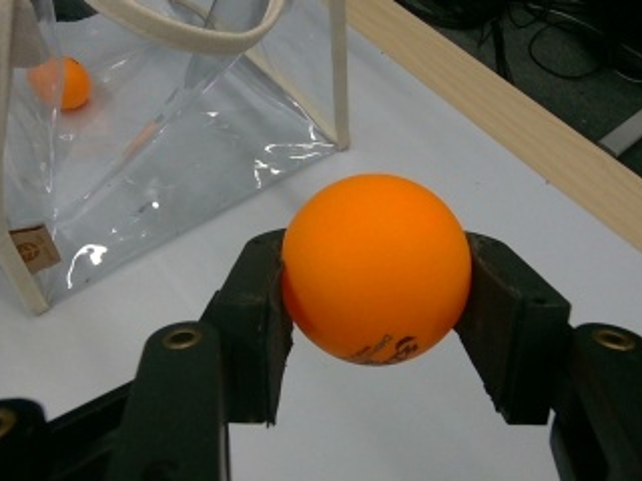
Give the depth of pixel (500, 327) relative to the camera. [centimeters] Just the number. 7.4
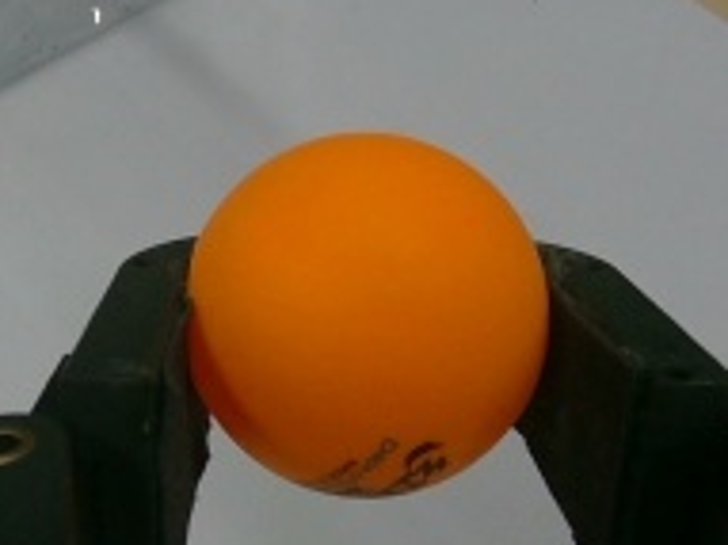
Give the depth of pixel (139, 70) relative to the camera. [centimeters] Just the number. 29.7
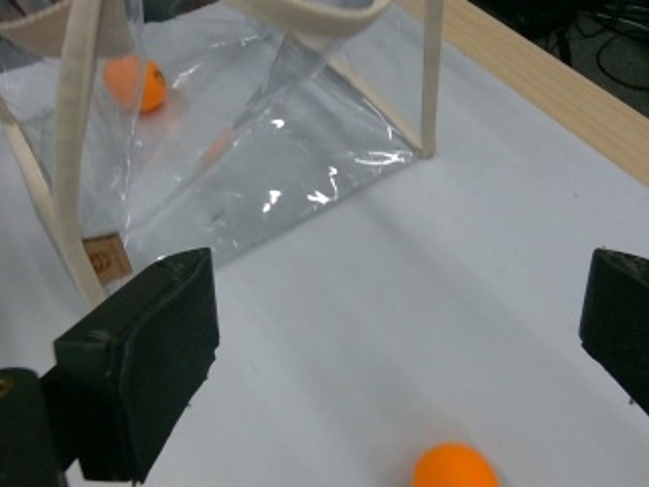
Give the depth of the ball at (453, 465) relative to the camera. [centimeters] Just the number. 18.6
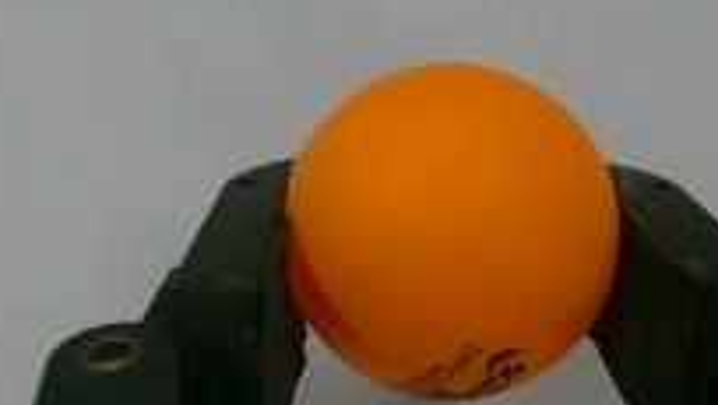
Give the depth of pixel (441, 96) relative to the camera. [centimeters] Just the number. 7.6
